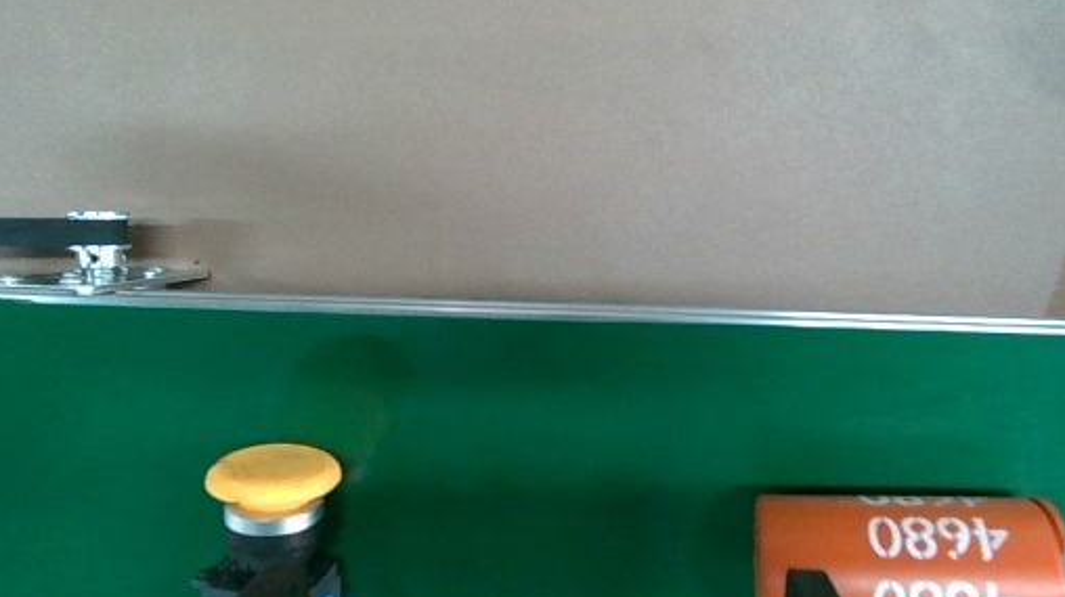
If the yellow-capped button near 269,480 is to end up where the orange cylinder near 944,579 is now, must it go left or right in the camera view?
Right
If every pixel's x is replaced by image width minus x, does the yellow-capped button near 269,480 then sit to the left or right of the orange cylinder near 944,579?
Right
